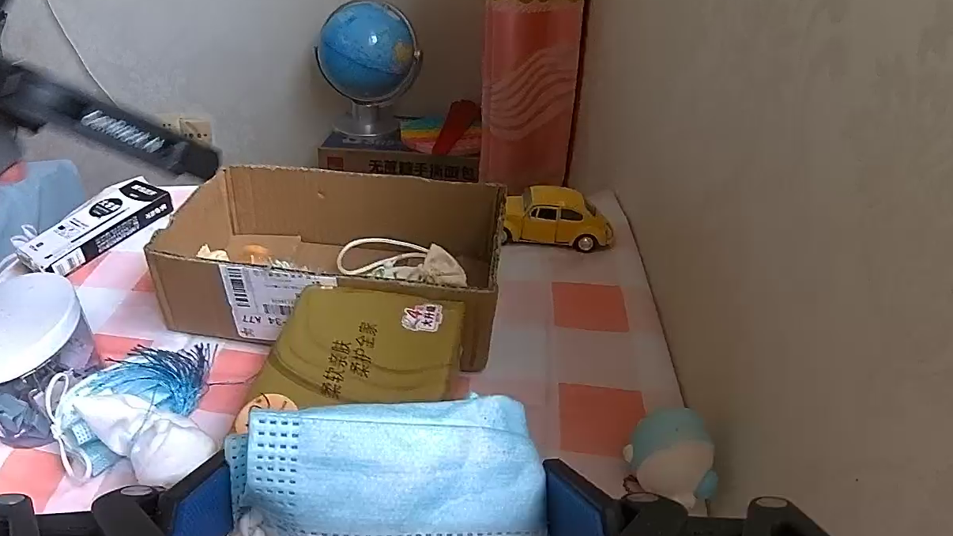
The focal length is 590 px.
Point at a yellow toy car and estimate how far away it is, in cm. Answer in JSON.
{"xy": [555, 215], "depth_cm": 47.2}
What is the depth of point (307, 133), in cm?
135.7
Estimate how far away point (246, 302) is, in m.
0.363
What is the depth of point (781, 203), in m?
0.237
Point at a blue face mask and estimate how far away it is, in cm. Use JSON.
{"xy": [374, 497], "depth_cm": 11.6}
